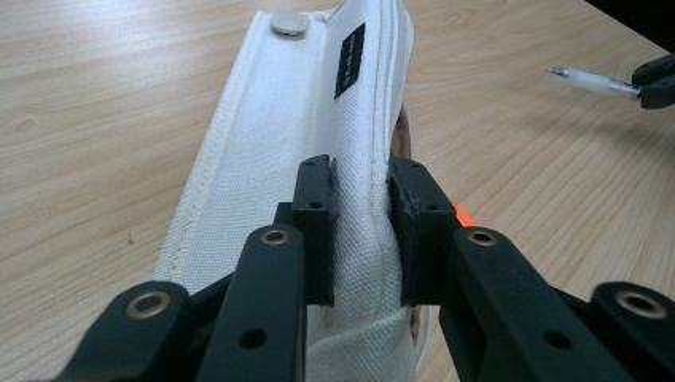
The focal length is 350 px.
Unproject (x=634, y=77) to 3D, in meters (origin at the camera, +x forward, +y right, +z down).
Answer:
(0.276, 0.239, -0.092)

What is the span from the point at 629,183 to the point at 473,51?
17.2 cm

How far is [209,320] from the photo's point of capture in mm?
67

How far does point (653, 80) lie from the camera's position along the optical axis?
0.28 metres

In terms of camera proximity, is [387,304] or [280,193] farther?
[280,193]

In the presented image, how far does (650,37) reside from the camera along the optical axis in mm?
481

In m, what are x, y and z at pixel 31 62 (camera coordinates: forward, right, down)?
(0.203, -0.182, -0.076)

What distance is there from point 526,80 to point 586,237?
0.17 meters

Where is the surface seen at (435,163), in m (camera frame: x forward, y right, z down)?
(0.231, 0.065, -0.019)

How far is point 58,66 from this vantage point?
207mm

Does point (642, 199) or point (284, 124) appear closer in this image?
point (284, 124)

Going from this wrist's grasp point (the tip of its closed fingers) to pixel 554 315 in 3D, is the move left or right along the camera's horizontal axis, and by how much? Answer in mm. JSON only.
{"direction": "right", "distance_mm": 24}

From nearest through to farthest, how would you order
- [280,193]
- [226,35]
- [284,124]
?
[280,193]
[284,124]
[226,35]

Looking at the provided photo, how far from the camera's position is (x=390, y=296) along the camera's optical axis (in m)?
0.09

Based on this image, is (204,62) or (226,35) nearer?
(204,62)

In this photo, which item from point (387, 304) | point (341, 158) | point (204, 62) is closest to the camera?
point (387, 304)

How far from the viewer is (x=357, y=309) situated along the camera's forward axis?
0.09 m

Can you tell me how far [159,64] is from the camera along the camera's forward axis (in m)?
0.23

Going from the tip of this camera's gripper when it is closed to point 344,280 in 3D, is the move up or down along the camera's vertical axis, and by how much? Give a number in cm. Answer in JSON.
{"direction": "down", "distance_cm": 2.1}

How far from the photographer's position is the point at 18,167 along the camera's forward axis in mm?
166

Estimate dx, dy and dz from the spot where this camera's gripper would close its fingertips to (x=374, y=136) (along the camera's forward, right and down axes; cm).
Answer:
(0.1, 0.2, -2.0)

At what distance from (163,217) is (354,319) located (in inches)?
4.81

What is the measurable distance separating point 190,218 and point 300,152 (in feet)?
0.22

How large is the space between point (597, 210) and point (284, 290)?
10.38 inches

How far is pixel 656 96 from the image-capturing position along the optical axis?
264 millimetres

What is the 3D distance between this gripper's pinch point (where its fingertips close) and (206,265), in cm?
8.8

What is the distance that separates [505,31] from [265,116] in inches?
12.00
